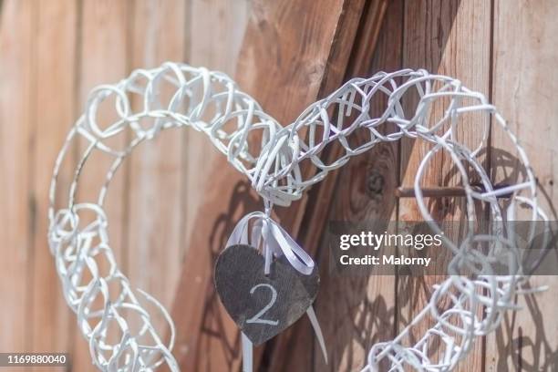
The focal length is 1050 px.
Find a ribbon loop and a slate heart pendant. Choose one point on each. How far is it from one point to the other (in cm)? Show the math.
Ribbon loop: pixel (271, 242), depth ~ 79.3 cm
Slate heart pendant: pixel (262, 292), depth ~ 78.9 cm
Gap in the image plane ~ 3.8 cm
Depth gap = 79.3 - 78.9 = 0.4 cm
Total distance = sqrt(gap in the image plane**2 + depth gap**2) = sqrt(3.8**2 + 0.4**2) = 3.8 cm
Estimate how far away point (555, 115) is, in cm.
82.4
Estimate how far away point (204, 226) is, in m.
1.022
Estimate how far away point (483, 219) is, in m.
0.859
